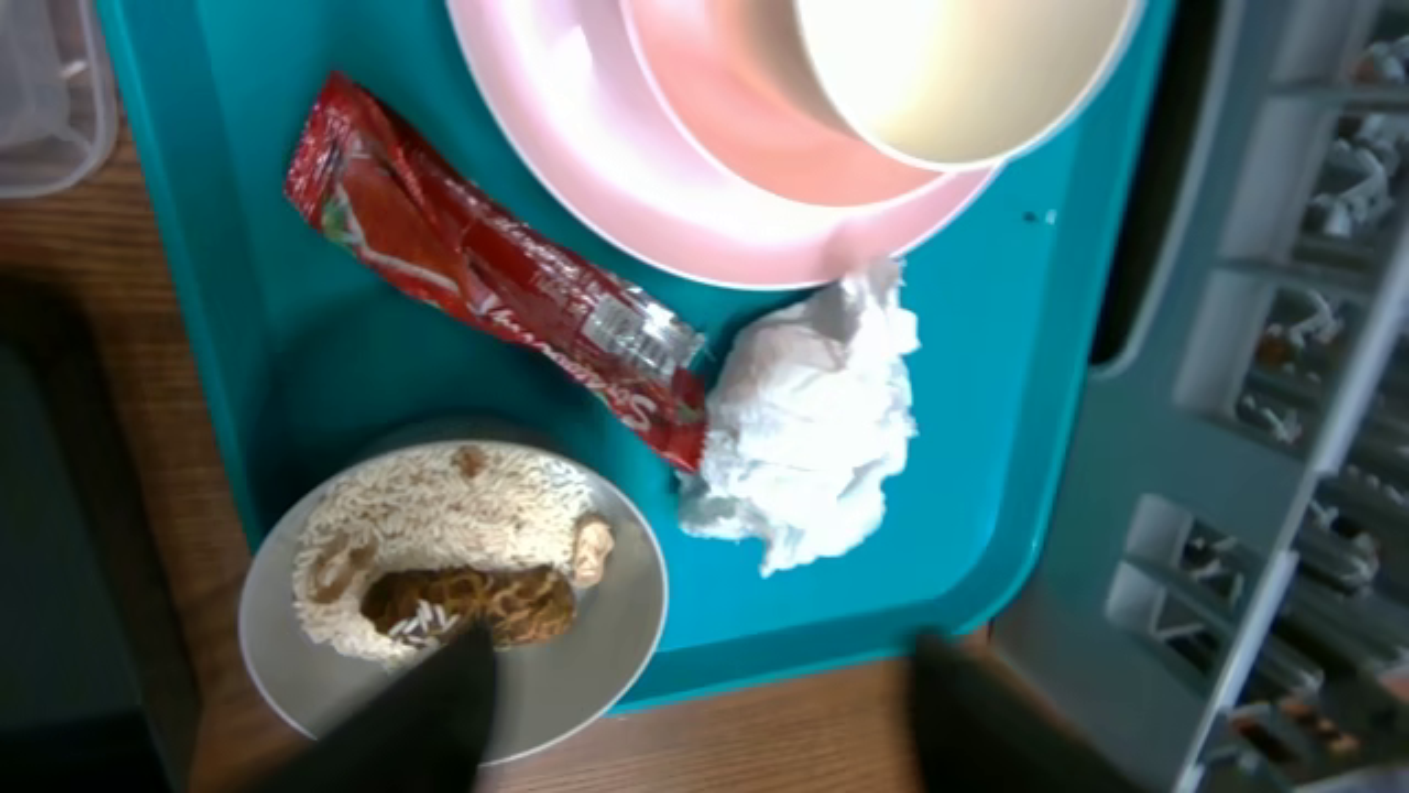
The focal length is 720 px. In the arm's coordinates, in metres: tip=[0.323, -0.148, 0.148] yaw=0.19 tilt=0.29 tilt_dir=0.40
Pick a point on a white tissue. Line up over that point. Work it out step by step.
White tissue: at (809, 397)
Going straight down, the gripper lands at: (593, 386)
Error right in the picture ≈ 0.064 m
Error up in the picture ≈ -0.013 m
Picture right, in the arm's axes = (cos(yaw), sin(yaw)) = (cos(0.19), sin(0.19)) = (0.982, 0.189)
Picture up, in the arm's axes = (-sin(yaw), cos(yaw)) = (-0.189, 0.982)
Move = error right · picture right + error up · picture up = 0.064 · (0.982, 0.189) + (-0.013) · (-0.189, 0.982) = (0.065, -0.001) m
Goal = tip + move = (0.323, -0.148) + (0.065, -0.001) = (0.388, -0.149) m
Length of the move = √(0.065² + (-0.001)²) = 0.065 m
Lined up before moving (within 0.02 m)? 0.065 ≥ 0.02, so no
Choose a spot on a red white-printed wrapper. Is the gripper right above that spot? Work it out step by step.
Red white-printed wrapper: at (375, 188)
Going straight down, the gripper lands at: (593, 386)
Error right in the picture ≈ -0.049 m
Error up in the picture ≈ 0.046 m
Picture right, in the arm's axes = (cos(yaw), sin(yaw)) = (cos(0.19), sin(0.19)) = (0.982, 0.189)
Picture up, in the arm's axes = (-sin(yaw), cos(yaw)) = (-0.189, 0.982)
Move = error right · picture right + error up · picture up = -0.049 · (0.982, 0.189) + 0.046 · (-0.189, 0.982) = (-0.057, 0.036) m
Goal = tip + move = (0.323, -0.148) + (-0.057, 0.036) = (0.266, -0.112) m
Length of the move = √((-0.057)² + 0.036²) = 0.067 m
Lined up (within 0.02 m)? 0.067 ≥ 0.02, so no
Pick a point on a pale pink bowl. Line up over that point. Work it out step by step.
Pale pink bowl: at (800, 157)
Going straight down, the gripper lands at: (593, 386)
Error right in the picture ≈ 0.057 m
Error up in the picture ≈ 0.054 m
Picture right, in the arm's axes = (cos(yaw), sin(yaw)) = (cos(0.19), sin(0.19)) = (0.982, 0.189)
Picture up, in the arm's axes = (-sin(yaw), cos(yaw)) = (-0.189, 0.982)
Move = error right · picture right + error up · picture up = 0.057 · (0.982, 0.189) + 0.054 · (-0.189, 0.982) = (0.046, 0.064) m
Goal = tip + move = (0.323, -0.148) + (0.046, 0.064) = (0.369, -0.084) m
Length of the move = √(0.046² + 0.064²) = 0.079 m
Lined up before moving (within 0.02 m)? 0.079 ≥ 0.02, so no
